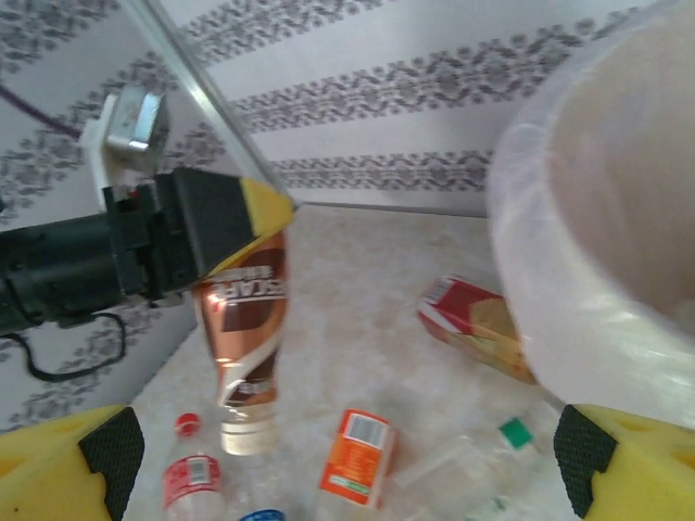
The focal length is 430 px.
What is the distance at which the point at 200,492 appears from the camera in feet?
1.47

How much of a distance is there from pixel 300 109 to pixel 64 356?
1.757 feet

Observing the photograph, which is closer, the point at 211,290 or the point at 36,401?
the point at 211,290

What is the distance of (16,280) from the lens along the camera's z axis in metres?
0.22

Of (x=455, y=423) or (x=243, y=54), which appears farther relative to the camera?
(x=243, y=54)

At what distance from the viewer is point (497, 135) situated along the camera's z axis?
0.51 meters

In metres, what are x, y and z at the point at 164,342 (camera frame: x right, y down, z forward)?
(-0.334, 0.141, 0.775)

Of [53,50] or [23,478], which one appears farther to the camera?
[53,50]

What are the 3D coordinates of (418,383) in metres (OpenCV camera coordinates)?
(0.079, 0.132, 0.477)

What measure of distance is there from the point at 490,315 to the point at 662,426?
0.35 m

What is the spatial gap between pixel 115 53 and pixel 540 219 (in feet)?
2.39

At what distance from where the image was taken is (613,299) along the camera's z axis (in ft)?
0.40

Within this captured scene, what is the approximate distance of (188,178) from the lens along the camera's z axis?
0.23 meters

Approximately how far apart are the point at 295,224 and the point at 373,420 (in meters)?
0.51

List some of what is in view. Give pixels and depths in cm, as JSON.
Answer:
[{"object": "brown bottle", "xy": [249, 347], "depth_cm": 25.2}]

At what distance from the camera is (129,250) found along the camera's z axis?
215 mm

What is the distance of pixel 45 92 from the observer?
0.60m

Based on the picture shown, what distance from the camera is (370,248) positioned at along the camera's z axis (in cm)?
68.2
